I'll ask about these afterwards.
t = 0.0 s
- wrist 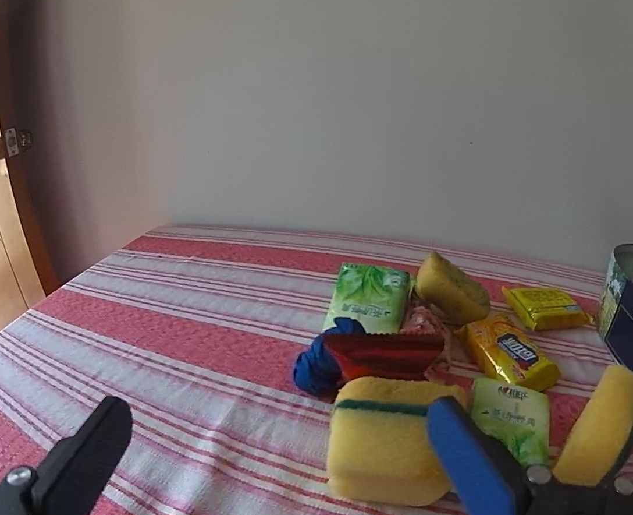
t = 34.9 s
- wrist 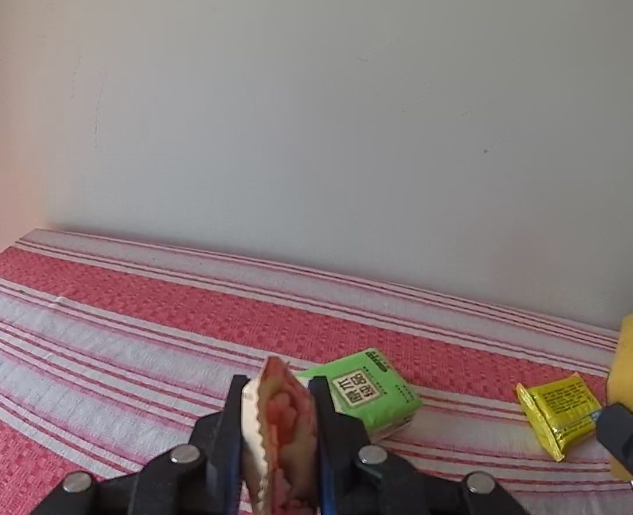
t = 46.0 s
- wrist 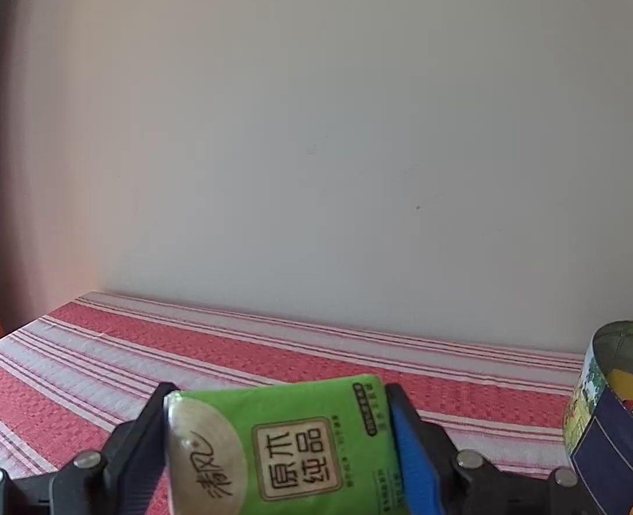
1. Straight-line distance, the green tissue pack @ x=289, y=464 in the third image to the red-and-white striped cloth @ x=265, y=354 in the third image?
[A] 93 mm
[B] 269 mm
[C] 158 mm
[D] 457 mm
[B] 269 mm
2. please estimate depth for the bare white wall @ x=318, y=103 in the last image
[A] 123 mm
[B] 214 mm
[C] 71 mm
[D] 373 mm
[D] 373 mm
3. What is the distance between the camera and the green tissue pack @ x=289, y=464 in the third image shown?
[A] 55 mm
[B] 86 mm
[B] 86 mm
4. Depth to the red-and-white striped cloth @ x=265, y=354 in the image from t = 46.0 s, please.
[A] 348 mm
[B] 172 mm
[A] 348 mm
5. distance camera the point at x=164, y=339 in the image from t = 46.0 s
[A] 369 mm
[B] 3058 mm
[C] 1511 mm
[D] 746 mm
[A] 369 mm
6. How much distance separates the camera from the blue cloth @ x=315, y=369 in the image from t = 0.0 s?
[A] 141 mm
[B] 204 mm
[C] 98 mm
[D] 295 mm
[B] 204 mm
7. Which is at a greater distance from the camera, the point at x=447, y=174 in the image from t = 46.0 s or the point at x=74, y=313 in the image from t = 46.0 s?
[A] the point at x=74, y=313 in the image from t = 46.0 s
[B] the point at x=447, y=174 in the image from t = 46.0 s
[A] the point at x=74, y=313 in the image from t = 46.0 s
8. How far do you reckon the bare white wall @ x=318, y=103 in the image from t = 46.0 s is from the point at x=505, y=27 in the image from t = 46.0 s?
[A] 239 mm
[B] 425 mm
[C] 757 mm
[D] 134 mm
[A] 239 mm
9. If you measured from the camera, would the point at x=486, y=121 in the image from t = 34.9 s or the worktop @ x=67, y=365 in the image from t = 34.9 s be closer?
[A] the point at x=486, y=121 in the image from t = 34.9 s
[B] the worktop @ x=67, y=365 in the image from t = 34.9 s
[B] the worktop @ x=67, y=365 in the image from t = 34.9 s
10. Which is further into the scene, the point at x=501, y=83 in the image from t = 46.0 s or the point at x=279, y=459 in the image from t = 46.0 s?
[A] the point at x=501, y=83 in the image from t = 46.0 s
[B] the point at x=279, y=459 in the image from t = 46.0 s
[A] the point at x=501, y=83 in the image from t = 46.0 s
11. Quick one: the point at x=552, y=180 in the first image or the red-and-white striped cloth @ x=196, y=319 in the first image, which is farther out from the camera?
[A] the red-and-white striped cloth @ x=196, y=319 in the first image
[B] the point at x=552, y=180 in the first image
[B] the point at x=552, y=180 in the first image
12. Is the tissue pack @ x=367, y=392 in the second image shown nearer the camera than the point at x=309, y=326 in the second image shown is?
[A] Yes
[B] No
[A] Yes
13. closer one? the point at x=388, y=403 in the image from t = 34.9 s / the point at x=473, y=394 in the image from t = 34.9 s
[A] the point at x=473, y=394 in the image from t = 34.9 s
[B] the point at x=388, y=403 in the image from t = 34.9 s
[B] the point at x=388, y=403 in the image from t = 34.9 s
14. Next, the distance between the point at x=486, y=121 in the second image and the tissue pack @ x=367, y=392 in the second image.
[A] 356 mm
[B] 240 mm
[B] 240 mm
